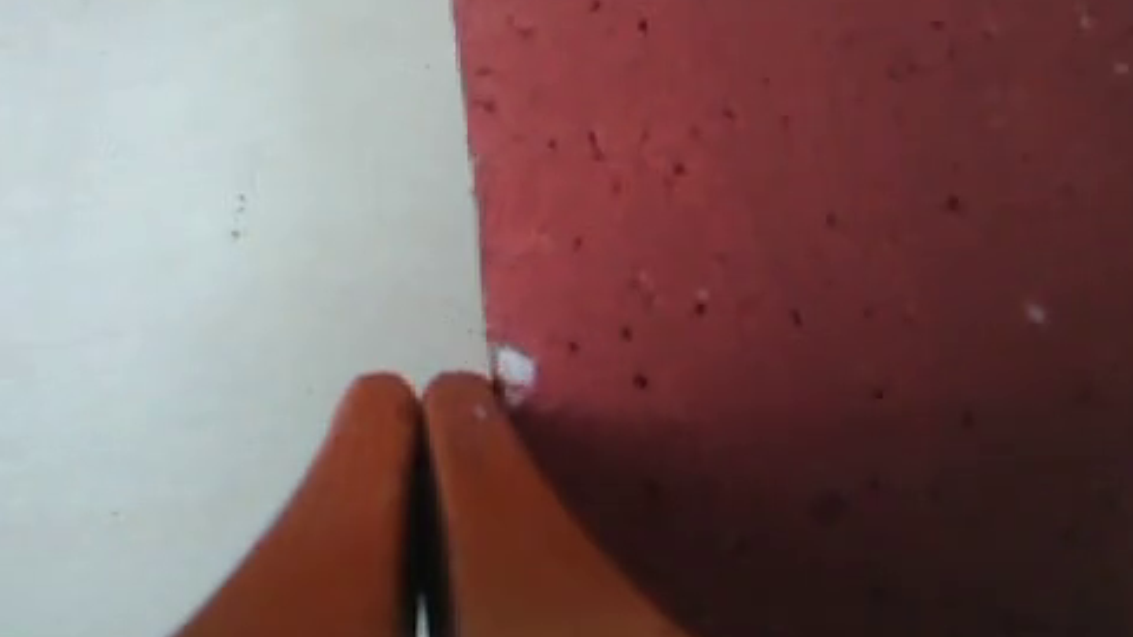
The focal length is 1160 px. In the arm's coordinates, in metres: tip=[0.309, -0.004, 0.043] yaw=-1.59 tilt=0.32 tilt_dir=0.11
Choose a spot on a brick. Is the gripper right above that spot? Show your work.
Brick: at (813, 95)
Going straight down, the gripper lands at: (434, 351)
Error right in the image ≈ 0.038 m
Error up in the image ≈ 0.039 m
Image right, in the arm's axes = (cos(yaw), sin(yaw)) = (cos(-1.59), sin(-1.59)) = (-0.019, -1.000)
Image up, in the arm's axes = (-sin(yaw), cos(yaw)) = (1.000, -0.019)
Move = error right × image right + error up × image up = 0.038 × (-0.019, -1.000) + 0.039 × (1.000, -0.019) = (0.038, -0.039) m
Goal = tip + move = (0.309, -0.004) + (0.038, -0.039) = (0.347, -0.043) m
Distance to move = √(0.038² + (-0.039)²) = 0.054 m
Lined up (within 0.02 m)? 0.054 ≥ 0.02, so no
